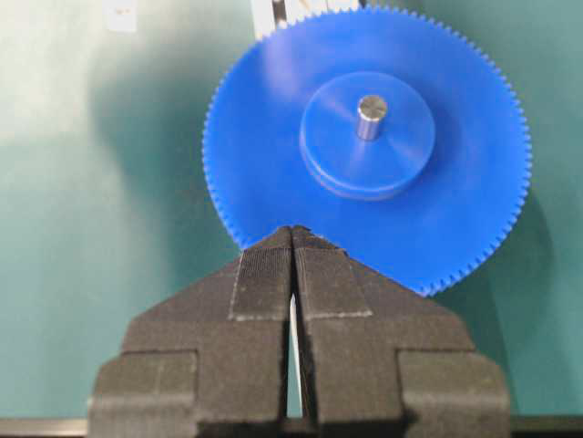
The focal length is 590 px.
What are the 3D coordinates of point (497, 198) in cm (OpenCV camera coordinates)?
(8.9, -1.2, 25.0)

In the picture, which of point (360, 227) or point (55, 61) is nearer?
point (360, 227)

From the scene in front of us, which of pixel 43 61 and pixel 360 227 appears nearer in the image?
pixel 360 227

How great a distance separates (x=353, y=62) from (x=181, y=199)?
4.19 inches

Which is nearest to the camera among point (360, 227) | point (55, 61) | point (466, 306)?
point (360, 227)

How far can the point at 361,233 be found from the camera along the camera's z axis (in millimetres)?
248

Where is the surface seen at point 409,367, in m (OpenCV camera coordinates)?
(0.016, 0.019, 0.080)

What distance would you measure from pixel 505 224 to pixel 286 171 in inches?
3.71

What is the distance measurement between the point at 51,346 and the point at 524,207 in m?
0.24

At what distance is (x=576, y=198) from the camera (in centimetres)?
29.5

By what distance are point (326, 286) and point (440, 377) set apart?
0.03 meters

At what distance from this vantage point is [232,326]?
93mm

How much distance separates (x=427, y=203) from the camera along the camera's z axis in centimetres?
25.2

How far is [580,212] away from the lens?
0.29 meters

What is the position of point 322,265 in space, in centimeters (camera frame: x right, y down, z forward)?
(0.7, 0.8, 11.9)

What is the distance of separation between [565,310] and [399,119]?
4.74 inches

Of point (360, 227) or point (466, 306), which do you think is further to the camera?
point (466, 306)

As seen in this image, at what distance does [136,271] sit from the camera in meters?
0.28

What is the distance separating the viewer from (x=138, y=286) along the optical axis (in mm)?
281

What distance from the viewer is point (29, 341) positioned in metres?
0.27

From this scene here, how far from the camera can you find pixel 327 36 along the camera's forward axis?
274mm

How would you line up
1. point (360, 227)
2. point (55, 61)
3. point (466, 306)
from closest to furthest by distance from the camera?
point (360, 227) → point (466, 306) → point (55, 61)

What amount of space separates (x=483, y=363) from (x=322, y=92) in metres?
0.19
